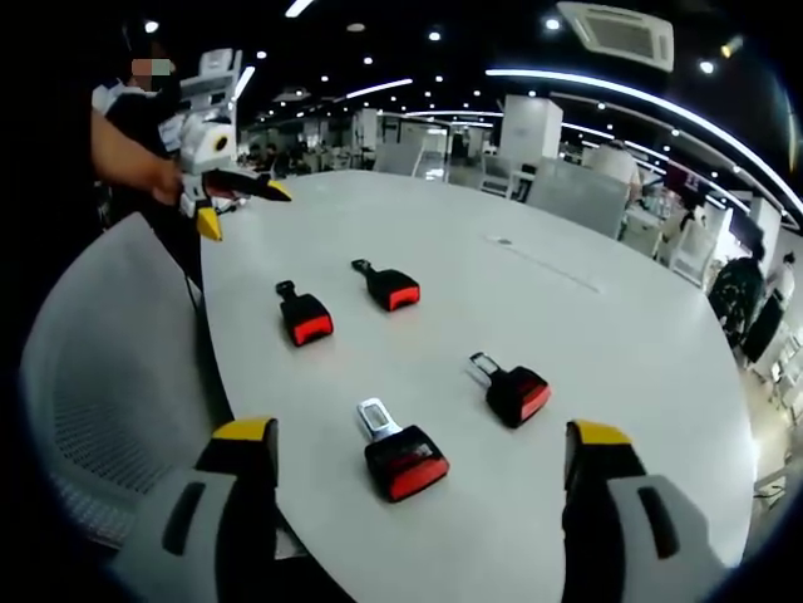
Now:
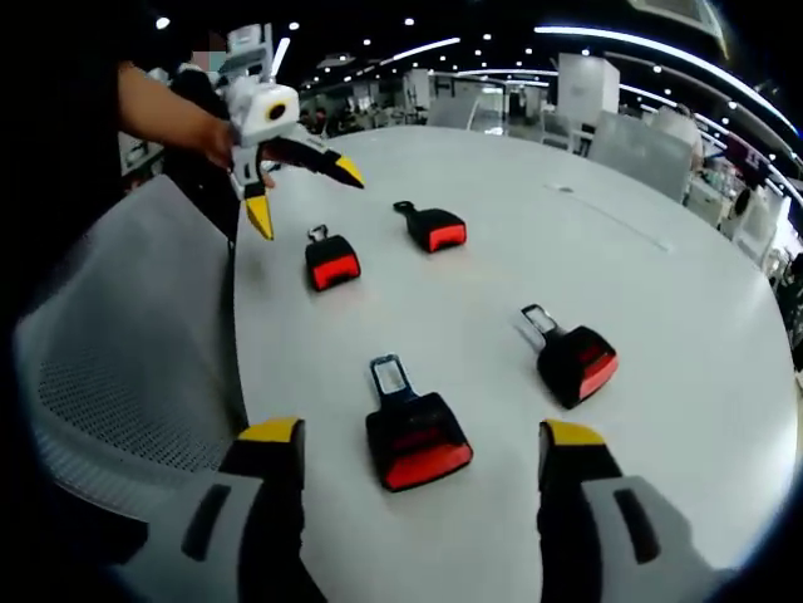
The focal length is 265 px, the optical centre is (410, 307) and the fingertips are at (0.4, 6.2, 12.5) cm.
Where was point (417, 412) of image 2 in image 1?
[404, 439]
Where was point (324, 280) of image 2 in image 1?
[303, 337]
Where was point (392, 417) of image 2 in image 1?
[385, 445]
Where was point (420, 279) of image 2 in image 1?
[383, 336]
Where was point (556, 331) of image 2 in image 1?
[499, 371]
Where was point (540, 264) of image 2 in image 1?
[482, 316]
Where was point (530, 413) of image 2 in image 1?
[483, 436]
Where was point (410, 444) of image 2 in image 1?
[403, 462]
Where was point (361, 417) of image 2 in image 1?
[360, 451]
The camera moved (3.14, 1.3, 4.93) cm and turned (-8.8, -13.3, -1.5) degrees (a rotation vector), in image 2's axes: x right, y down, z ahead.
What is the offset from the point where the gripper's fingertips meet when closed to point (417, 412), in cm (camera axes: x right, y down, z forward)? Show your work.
In image 1: (404, 439)
Lens distortion: small
Corrected for the turn = (404, 439) rotated by (8.8, 13.3, 1.5) degrees = (462, 394)
Shift in x = 462 - 417 = 45 px
Pixels from centre = 462 - 410 = 52 px
Depth = (focal length × move right - pixels from centre × move ahead) / shift = (265 × 3.14 - 52 × 4.93) / 45 = (832.1 - 256.36) / 45 = 575.74 / 45 = 12.8 cm
Right of the camera ≈ 0.3 cm
Down from the camera ≈ 5.4 cm
Offset = (right, down, depth) - fingertips = (0.3, 5.4, 12.8) - (0.4, 6.2, 12.5) = (-0.1, -0.8, 0.3) cm
Between the fingers? yes
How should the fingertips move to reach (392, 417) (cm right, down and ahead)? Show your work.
In image 1: (385, 445)
Lens distortion: small
Corrected for the turn = (385, 445) rotated by (8.8, 13.3, 1.5) degrees = (444, 397)
Shift in x = 444 - 392 = 52 px
Pixels from centre = 444 - 410 = 34 px
Depth = (focal length × move right - pixels from centre × move ahead) / shift = (265 × 3.14 - 34 × 4.93) / 52 = (832.1 - 167.62) / 52 = 664.48 / 52 = 12.8 cm
Right of the camera ≈ -1.0 cm
Down from the camera ≈ 5.7 cm
Offset = (right, down, depth) - fingertips = (-1.0, 5.7, 12.8) - (0.4, 6.2, 12.5) = (-1.4, -0.5, 0.3) cm
Between the fingers? yes
